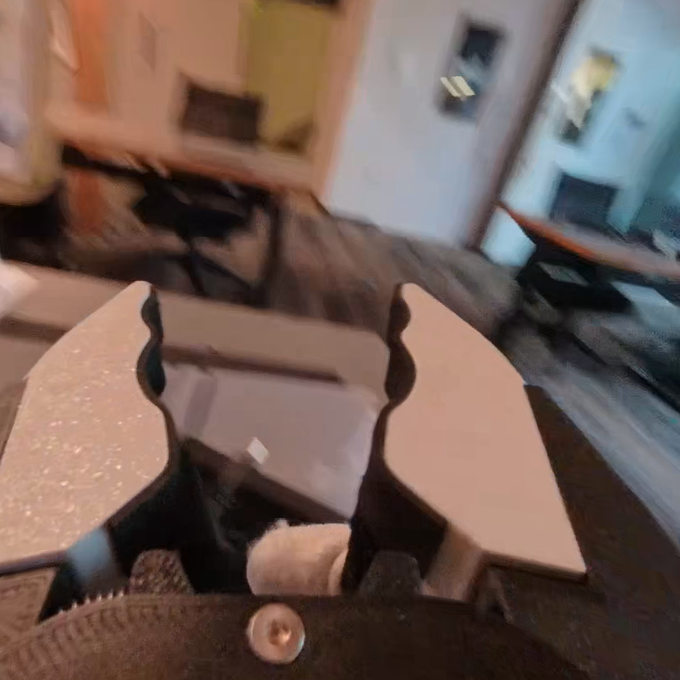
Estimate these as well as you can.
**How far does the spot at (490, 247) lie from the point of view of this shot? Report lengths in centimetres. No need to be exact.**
496 cm

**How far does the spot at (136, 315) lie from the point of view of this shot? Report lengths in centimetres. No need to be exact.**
10 cm

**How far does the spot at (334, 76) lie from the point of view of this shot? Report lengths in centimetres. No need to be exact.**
476 cm

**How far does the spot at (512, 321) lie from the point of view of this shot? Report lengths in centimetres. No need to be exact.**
247 cm

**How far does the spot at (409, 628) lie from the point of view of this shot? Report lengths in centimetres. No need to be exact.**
5 cm

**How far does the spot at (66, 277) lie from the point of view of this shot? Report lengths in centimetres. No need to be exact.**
64 cm

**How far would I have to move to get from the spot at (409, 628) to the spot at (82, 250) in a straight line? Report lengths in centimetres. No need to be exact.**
279 cm

